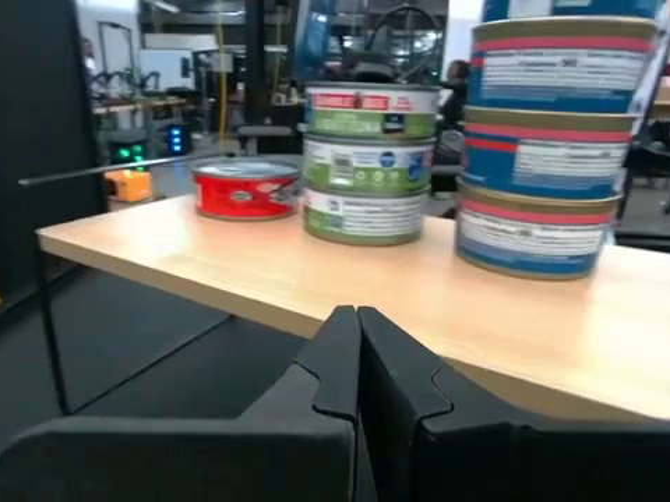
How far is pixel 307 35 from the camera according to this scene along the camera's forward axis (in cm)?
119.8

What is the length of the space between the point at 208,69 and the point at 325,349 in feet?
18.61

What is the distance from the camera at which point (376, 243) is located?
28.6 centimetres

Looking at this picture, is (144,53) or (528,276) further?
(144,53)

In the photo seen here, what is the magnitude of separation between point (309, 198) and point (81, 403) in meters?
0.25

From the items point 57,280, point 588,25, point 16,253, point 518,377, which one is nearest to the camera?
point 518,377

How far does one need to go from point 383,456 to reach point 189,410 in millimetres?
308

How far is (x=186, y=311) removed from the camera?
500 millimetres

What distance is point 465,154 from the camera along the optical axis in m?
0.26

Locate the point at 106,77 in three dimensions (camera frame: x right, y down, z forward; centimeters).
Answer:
(-245.4, -186.8, 473.0)

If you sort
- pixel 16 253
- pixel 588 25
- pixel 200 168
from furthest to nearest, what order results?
1. pixel 16 253
2. pixel 200 168
3. pixel 588 25

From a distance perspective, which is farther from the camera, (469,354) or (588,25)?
(588,25)

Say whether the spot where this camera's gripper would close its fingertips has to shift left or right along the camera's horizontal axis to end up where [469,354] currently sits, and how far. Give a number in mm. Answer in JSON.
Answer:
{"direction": "right", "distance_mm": 46}

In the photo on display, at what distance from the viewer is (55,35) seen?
5.307ft

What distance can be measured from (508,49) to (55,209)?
76.16 inches

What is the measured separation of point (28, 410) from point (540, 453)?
412 millimetres

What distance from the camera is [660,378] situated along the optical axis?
163mm

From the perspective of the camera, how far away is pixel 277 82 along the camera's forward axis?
46.34 inches

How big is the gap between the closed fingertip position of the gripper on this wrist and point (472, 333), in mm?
94

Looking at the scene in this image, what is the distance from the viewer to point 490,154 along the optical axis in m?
0.24

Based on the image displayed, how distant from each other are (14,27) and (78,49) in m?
0.23

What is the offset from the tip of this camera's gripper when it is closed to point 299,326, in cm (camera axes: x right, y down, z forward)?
(-2.1, 1.4, 9.1)

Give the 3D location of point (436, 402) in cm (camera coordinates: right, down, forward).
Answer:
(1.4, 2.1, 6.3)

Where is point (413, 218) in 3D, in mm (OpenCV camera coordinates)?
(50, -21, 293)

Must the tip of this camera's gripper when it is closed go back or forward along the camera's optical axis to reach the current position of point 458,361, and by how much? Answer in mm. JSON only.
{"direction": "forward", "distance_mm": 60}

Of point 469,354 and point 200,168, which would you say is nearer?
point 469,354

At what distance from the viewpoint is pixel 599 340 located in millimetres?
187
